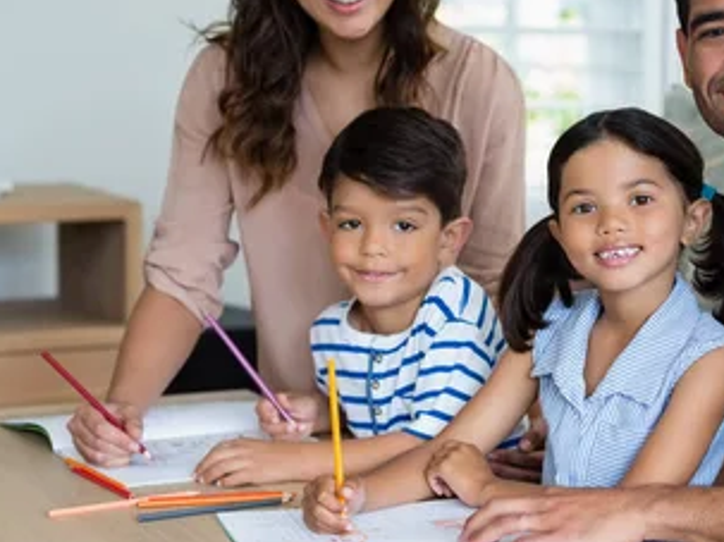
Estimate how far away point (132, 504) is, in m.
1.68
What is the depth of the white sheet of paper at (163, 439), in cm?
201.8
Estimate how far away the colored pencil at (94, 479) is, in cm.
179.5
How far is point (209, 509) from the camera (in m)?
1.67
